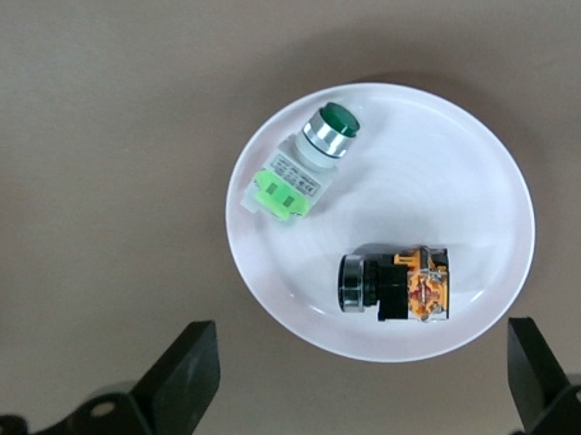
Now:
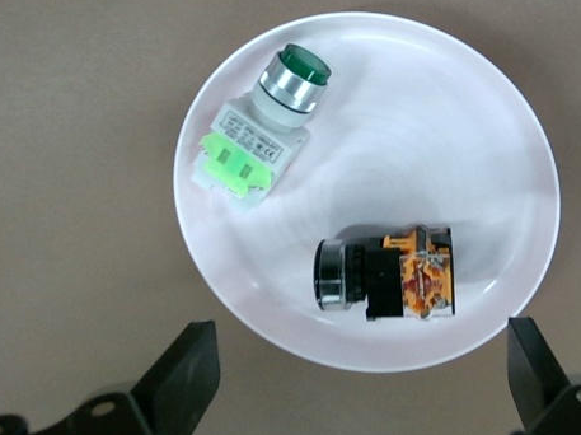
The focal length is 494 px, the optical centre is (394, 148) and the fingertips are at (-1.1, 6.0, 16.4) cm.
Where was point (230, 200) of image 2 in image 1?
[272, 221]
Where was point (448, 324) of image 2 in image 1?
[442, 326]
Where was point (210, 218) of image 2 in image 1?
[252, 233]
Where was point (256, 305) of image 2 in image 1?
[286, 305]
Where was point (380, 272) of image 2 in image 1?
[392, 283]
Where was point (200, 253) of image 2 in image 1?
[242, 261]
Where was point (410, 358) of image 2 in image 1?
[409, 351]
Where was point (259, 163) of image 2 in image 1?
[300, 195]
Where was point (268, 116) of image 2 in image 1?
[309, 159]
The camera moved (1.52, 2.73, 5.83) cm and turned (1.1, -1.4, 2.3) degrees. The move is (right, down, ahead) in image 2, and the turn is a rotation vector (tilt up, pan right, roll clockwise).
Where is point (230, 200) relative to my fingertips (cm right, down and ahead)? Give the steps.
In image 1: (272, 221)
Lens distortion: small
Corrected for the turn = (272, 221) rotated by (-1.1, 1.4, -2.3) degrees = (288, 235)
Shift in x = 288 - 230 = 58 px
Pixels from centre = 288 - 394 = -106 px
Depth = (focal length · move right - pixels from centre · move ahead) / shift = (494 · 1.52 - (-106) · 5.83) / 58 = (750.88 - (-617.98)) / 58 = 1368.86 / 58 = 23.6 cm
Right of the camera = (x - centre x) · depth / focal length = (230 - 394) · 23.6 / 494 = -7.8 cm
Down from the camera = (y - centre y) · depth / focal length = (200 - 148) · 23.6 / 494 = 2.5 cm
Offset = (right, down, depth) - fingertips = (-7.8, 2.5, 23.6) - (-1.1, 6.0, 16.4) = (-6.7, -3.5, 7.2) cm
Would closing now pinch that exact spot? no
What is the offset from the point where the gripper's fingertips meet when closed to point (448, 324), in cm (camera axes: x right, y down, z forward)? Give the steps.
In image 1: (442, 326)
Lens distortion: small
Corrected for the turn = (442, 326) rotated by (-1.1, 1.4, -2.3) degrees = (462, 335)
Shift in x = 462 - 448 = 14 px
Pixels from centre = 462 - 394 = 68 px
Depth = (focal length · move right - pixels from centre · move ahead) / shift = (494 · 1.52 - 68 · 5.83) / 14 = (750.88 - 396.44) / 14 = 354.44 / 14 = 25.3 cm
Right of the camera = (x - centre x) · depth / focal length = (448 - 394) · 25.3 / 494 = 2.8 cm
Down from the camera = (y - centre y) · depth / focal length = (324 - 148) · 25.3 / 494 = 9.0 cm
Offset = (right, down, depth) - fingertips = (2.8, 9.0, 25.3) - (-1.1, 6.0, 16.4) = (3.9, 3.0, 8.9) cm
Would closing now pinch that exact spot? no
